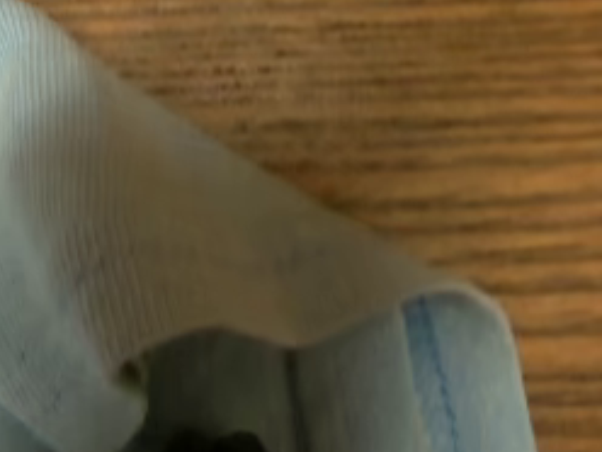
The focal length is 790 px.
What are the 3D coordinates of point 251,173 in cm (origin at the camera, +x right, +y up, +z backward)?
(-0.7, 0.7, -10.4)

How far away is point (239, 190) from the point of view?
4.03 inches

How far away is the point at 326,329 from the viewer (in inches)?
3.99

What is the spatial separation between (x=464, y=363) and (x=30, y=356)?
55 mm

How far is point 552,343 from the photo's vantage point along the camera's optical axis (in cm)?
10.9

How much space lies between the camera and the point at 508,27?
0.110 m

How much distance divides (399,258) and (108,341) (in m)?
0.039

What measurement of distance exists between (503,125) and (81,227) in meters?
0.058

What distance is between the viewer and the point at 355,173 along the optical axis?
106mm

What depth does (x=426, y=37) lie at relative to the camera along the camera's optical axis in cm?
10.8

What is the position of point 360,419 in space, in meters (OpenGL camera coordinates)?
(0.007, -0.024, -0.102)

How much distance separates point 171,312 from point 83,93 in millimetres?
30

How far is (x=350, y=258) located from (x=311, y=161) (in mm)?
14

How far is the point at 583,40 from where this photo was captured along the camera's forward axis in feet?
0.366

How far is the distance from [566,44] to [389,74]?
2.5 centimetres

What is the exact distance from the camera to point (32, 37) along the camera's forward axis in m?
0.097

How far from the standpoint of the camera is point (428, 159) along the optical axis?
0.353 feet

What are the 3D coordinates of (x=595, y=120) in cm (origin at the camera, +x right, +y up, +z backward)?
(4.0, 1.5, -11.2)
